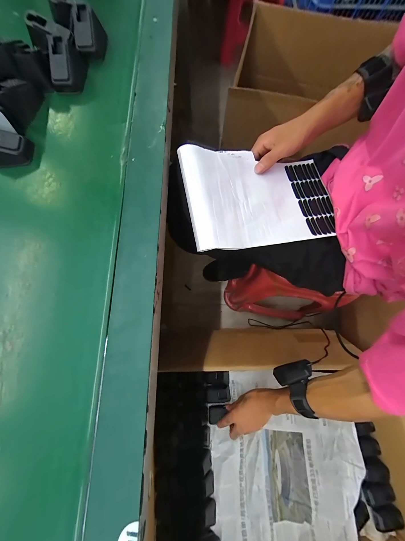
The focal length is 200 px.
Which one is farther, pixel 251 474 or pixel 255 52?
pixel 255 52

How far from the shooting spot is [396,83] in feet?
0.878

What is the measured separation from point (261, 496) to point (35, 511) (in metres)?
0.896

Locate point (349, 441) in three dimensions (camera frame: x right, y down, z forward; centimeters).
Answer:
(36.1, 42.0, 49.7)

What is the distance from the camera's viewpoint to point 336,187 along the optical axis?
0.362 m

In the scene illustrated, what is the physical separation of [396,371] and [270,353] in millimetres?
320

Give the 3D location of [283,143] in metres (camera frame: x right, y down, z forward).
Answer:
(0.139, -0.218, 0.348)

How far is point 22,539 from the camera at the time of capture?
27.57 inches

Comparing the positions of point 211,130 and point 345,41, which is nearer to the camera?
point 345,41

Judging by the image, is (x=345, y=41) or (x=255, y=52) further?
(x=345, y=41)

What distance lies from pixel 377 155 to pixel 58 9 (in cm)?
59.9

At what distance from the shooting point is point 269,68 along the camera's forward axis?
82.3 cm

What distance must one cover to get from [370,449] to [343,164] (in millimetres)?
670

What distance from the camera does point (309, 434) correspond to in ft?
1.669

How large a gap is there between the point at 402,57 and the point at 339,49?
966 mm

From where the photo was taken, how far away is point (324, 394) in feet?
1.099

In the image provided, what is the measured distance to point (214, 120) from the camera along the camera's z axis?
4.131 feet

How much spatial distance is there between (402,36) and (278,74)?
769 millimetres

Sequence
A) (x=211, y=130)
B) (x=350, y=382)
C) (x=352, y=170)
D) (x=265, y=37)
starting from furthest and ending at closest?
1. (x=211, y=130)
2. (x=265, y=37)
3. (x=352, y=170)
4. (x=350, y=382)

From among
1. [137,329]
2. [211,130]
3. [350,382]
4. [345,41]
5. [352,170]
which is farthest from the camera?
[211,130]

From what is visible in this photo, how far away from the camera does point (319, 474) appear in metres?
0.476

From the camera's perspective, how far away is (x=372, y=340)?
0.649 metres

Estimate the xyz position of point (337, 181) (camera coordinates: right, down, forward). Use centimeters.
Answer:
(24.1, -15.9, 36.4)
